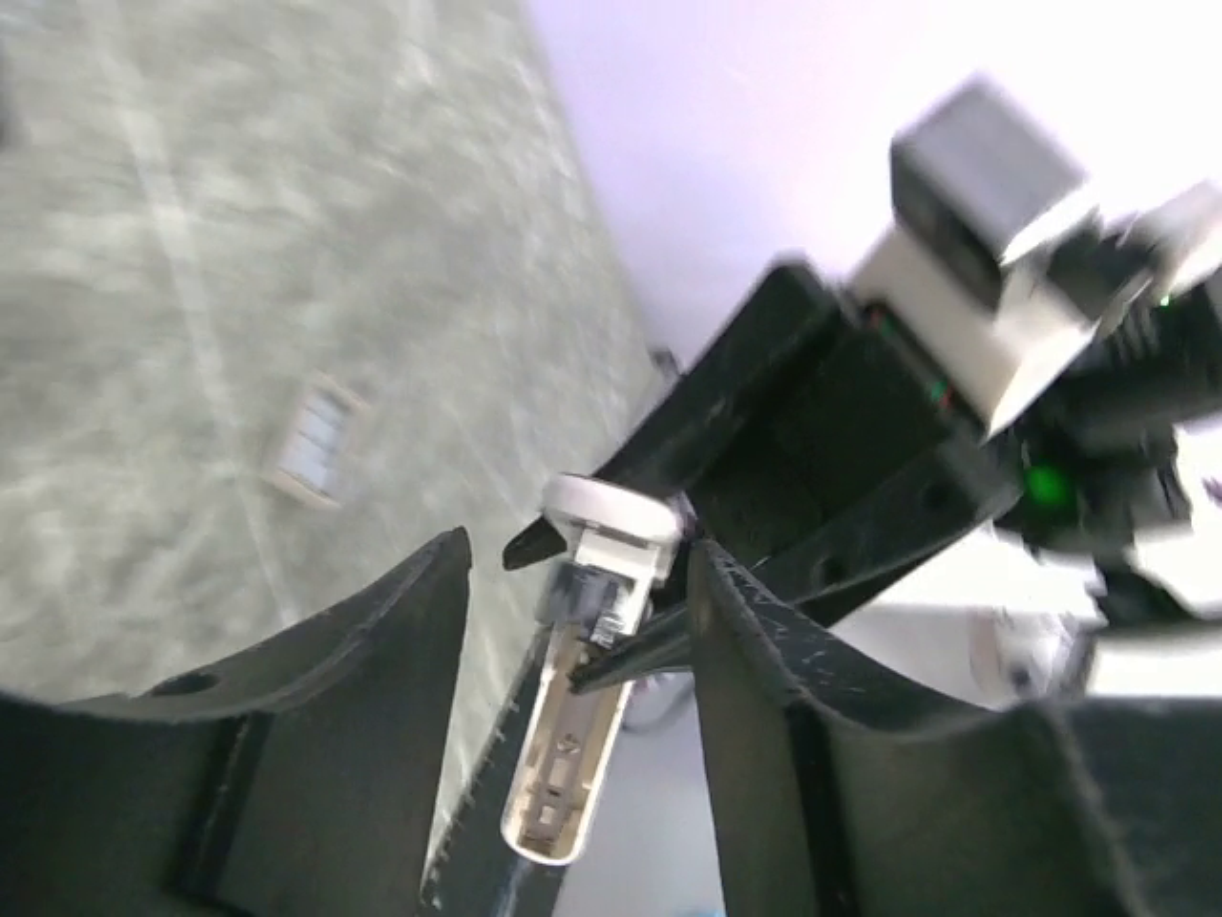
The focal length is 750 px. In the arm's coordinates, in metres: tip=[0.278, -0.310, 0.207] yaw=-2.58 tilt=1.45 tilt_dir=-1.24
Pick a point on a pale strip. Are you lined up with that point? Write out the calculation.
Pale strip: at (316, 440)
Going straight down, the gripper lands at: (40, 631)
Error right in the image ≈ 0.082 m
Error up in the image ≈ 0.102 m
Image right, in the arm's axes = (cos(yaw), sin(yaw)) = (cos(-2.58), sin(-2.58)) = (-0.846, -0.533)
Image up, in the arm's axes = (-sin(yaw), cos(yaw)) = (0.533, -0.846)
Move = error right × image right + error up × image up = 0.082 × (-0.846, -0.533) + 0.102 × (0.533, -0.846) = (-0.015, -0.130) m
Goal = tip + move = (0.278, -0.310) + (-0.015, -0.130) = (0.263, -0.440) m
Distance to move = √((-0.015)² + (-0.130)²) = 0.131 m
Lined up (within 0.02 m)? 0.131 ≥ 0.02, so no
